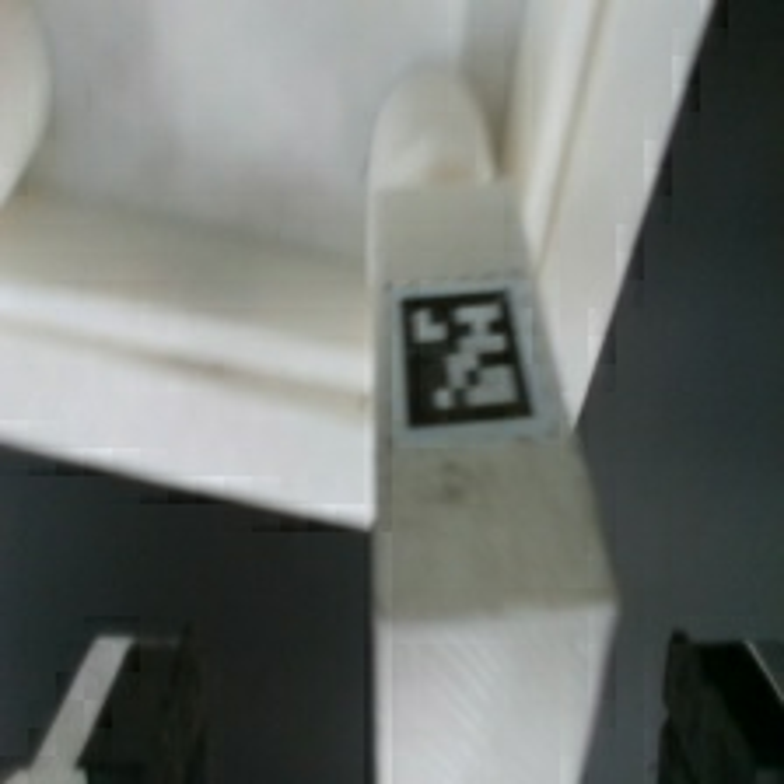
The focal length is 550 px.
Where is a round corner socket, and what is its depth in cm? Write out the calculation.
Pixel: (432, 127)
Endpoints: (376, 132), (484, 125)
Size in the image = sqrt((484 - 376)**2 + (132 - 125)**2) = 108 px
Actual size ~ 2.8 cm
Depth = focal length * actual size / size in the image = 550 * 2.8 / 108 = 14.3 cm
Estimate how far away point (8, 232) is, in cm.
14.1
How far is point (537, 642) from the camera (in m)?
0.073
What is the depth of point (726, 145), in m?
0.160
